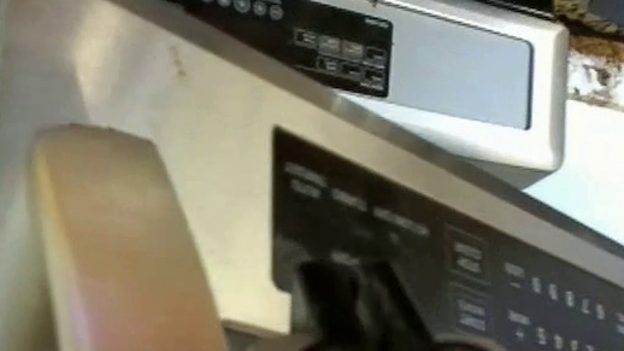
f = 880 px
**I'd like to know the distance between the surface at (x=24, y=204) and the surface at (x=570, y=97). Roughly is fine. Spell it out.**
One thousand ninety millimetres

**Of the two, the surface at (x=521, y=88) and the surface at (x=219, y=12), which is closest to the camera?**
The surface at (x=219, y=12)

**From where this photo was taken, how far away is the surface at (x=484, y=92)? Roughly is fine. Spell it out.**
Nine hundred forty-six millimetres

